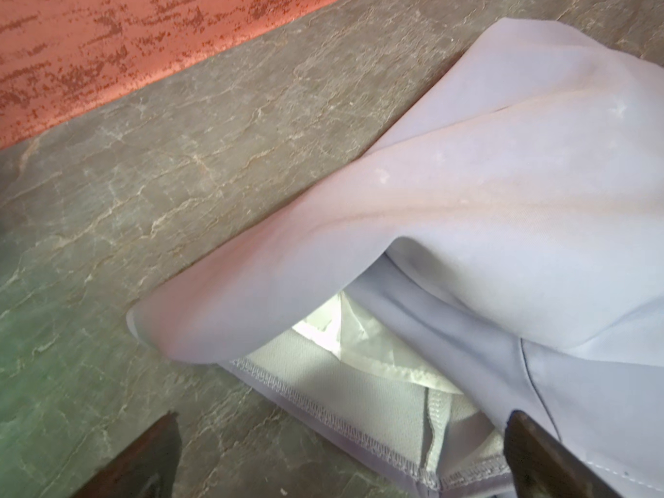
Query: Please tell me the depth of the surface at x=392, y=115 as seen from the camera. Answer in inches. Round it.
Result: Depth: 11 inches.
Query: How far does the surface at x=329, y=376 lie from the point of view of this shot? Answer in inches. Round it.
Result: I'd say 7 inches.
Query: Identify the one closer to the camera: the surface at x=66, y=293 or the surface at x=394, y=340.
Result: The surface at x=394, y=340, it seems.
